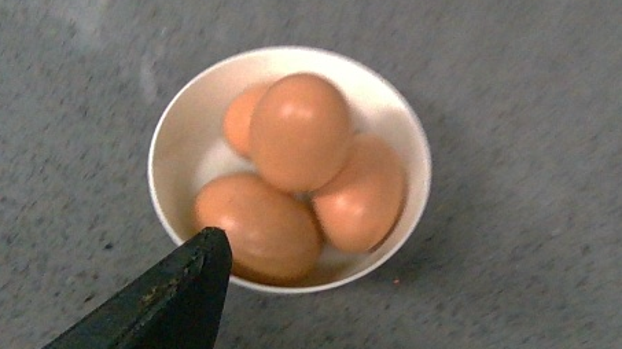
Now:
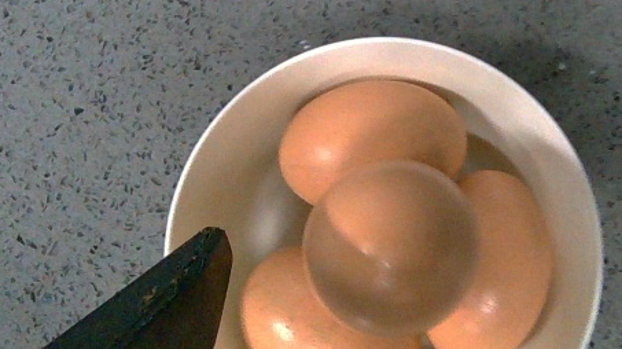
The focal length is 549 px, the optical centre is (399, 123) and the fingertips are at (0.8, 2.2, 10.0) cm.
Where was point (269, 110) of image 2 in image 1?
[219, 92]
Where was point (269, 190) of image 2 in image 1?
[215, 147]
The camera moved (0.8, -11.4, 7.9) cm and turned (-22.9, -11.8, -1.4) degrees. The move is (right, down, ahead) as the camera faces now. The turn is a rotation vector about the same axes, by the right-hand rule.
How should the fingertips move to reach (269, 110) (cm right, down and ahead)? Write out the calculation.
Same point in image 1: (219, 92)
Lens distortion: small
With the camera's turn undone = (219, 92) rotated by (22.9, 11.8, 1.4) degrees = (330, -143)
Parallax in y = -143 - 110 = -253 px
Pixels from centre = -143 - 123 = -266 px
Depth = (focal length * move down - pixels from centre * move ahead) / parallax = (549 * (-11.4) - (-266) * 7.9) / (-253) = (-6258.6 - (-2101.4)) / (-253) = -4157.2 / (-253) = 16.4 cm
Right of the camera = (x - centre x) * depth / focal length = (269 - 399) * 16.4 / 549 = -3.9 cm
Down from the camera = (y - centre y) * depth / focal length = (110 - 123) * 16.4 / 549 = -0.4 cm
From the fingertips = (right, down, depth) - fingertips = (-3.9, -0.4, 16.4) - (0.8, 2.2, 10.0) = (-4.7, -2.6, 6.4) cm
If I closed now, would that point be between the fingertips? no
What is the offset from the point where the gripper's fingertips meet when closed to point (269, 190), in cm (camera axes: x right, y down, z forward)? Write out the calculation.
Same point in image 1: (215, 147)
Lens distortion: small
With the camera's turn undone = (215, 147) rotated by (22.9, 11.8, 1.4) degrees = (330, -81)
Parallax in y = -81 - 190 = -271 px
Pixels from centre = -81 - 123 = -204 px
Depth = (focal length * move down - pixels from centre * move ahead) / parallax = (549 * (-11.4) - (-204) * 7.9) / (-271) = (-6258.6 - (-1611.6)) / (-271) = -4647 / (-271) = 17.1 cm
Right of the camera = (x - centre x) * depth / focal length = (269 - 399) * 17.1 / 549 = -4.0 cm
Down from the camera = (y - centre y) * depth / focal length = (190 - 123) * 17.1 / 549 = 2.1 cm
From the fingertips = (right, down, depth) - fingertips = (-4.0, 2.1, 17.1) - (0.8, 2.2, 10.0) = (-4.8, -0.1, 7.1) cm
If I closed now, would that point be between the fingertips? no
